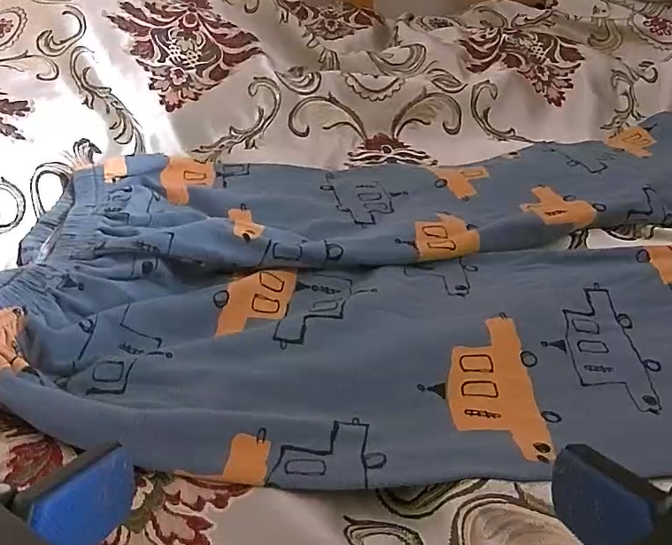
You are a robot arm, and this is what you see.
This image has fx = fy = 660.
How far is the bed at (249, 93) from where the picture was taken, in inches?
The bed at (249, 93) sits about 22.6 inches away.
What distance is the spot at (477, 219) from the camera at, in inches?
About 16.8 inches from the camera.
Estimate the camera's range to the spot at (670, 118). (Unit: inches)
21.6 inches from the camera.
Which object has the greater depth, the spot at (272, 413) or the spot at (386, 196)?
It would be the spot at (386, 196).
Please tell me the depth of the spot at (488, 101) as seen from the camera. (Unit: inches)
I'd estimate 23.9 inches.
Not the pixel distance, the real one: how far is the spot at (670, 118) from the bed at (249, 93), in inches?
About 15.5 inches.
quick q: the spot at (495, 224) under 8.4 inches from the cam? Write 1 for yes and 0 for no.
0
